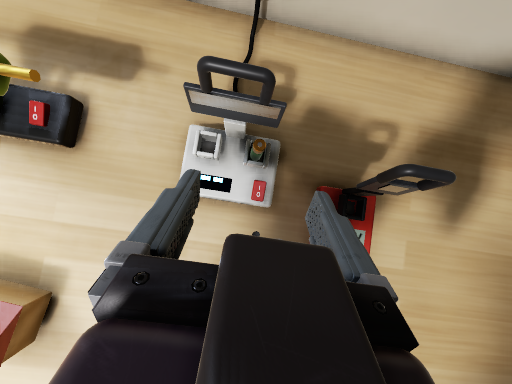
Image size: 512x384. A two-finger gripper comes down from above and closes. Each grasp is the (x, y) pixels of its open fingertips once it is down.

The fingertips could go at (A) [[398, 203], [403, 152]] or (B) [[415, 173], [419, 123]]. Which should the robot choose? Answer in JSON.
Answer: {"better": "A", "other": "finger_hits_object"}

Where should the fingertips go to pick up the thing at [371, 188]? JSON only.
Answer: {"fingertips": [[402, 195], [406, 161]]}

